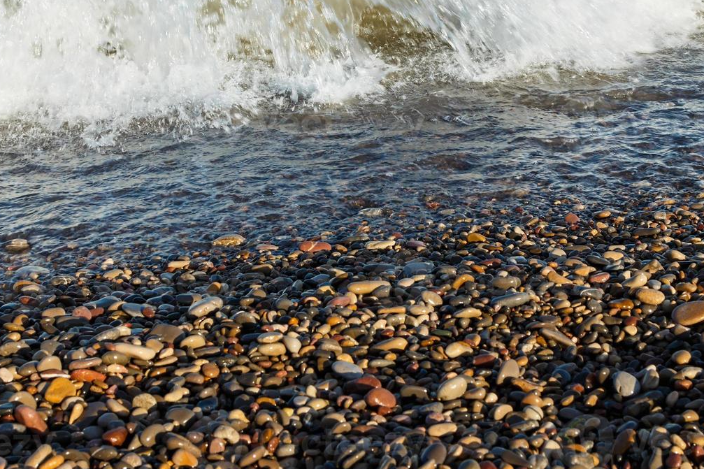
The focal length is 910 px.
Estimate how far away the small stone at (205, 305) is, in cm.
363.9
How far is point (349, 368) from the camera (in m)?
3.21
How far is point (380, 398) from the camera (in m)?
3.04
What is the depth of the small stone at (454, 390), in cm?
309.0
